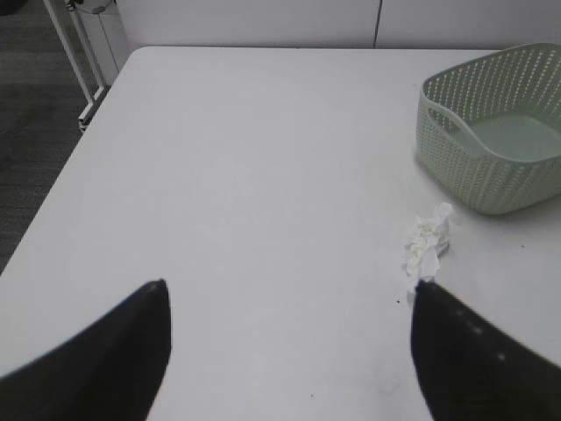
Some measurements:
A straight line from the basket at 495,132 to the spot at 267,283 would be 341 mm long.
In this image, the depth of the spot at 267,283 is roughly 391 mm.
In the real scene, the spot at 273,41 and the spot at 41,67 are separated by 1650 mm, point to point.
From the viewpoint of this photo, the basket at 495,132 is 525 mm away.
